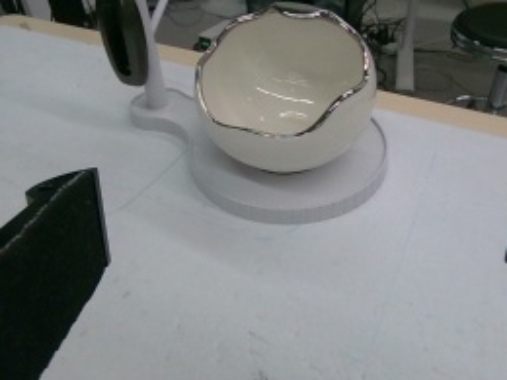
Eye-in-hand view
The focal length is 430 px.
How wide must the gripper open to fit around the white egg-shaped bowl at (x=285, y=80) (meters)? Approximately 0.126 meters
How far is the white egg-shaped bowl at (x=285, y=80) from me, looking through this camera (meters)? Approximately 0.366 meters
